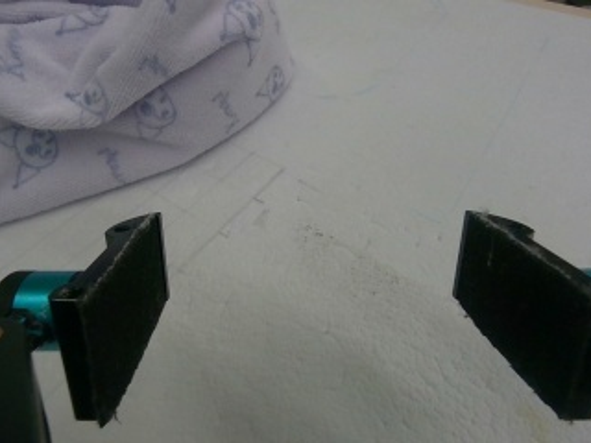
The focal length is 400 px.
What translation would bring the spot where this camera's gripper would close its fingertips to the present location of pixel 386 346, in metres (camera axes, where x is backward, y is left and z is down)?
(-0.026, -0.030, 0.036)

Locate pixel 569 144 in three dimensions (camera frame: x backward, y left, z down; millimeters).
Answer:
(-211, -138, -39)

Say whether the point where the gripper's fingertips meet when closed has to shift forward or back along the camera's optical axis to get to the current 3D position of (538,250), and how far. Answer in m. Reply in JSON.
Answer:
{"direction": "back", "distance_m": 0.034}

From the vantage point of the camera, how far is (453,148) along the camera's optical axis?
207mm

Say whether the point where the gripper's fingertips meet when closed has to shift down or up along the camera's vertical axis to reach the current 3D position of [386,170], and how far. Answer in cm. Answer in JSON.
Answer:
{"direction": "up", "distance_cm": 3.1}

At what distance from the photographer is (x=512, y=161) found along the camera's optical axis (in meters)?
0.201

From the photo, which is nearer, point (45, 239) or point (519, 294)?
point (519, 294)

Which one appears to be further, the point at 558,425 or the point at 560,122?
the point at 560,122

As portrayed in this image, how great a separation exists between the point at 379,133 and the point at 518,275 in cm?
14.4

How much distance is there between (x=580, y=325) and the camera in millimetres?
67

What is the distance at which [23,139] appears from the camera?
0.508ft

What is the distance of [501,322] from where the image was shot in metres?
0.087

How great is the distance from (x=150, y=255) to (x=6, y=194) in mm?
116

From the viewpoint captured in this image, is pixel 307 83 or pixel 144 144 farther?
pixel 307 83

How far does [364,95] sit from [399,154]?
0.175 feet

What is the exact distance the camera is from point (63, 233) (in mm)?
166

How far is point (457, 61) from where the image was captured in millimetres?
263

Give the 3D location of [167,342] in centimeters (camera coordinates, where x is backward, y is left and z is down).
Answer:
(-13.7, 4.5, 4.2)

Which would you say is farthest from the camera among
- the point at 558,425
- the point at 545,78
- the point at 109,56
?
the point at 545,78

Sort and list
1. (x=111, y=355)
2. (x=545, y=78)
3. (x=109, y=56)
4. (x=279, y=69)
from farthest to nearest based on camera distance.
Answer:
(x=545, y=78), (x=279, y=69), (x=109, y=56), (x=111, y=355)

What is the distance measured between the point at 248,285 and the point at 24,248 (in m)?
0.097

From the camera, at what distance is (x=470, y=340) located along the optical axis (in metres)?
0.141

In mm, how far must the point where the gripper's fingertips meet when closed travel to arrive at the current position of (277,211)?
66

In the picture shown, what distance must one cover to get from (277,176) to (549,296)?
13.4 centimetres

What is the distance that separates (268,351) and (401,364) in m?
0.044

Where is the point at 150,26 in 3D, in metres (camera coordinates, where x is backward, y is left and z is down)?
(-0.148, 0.055, -0.074)

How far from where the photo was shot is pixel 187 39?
6.31 inches
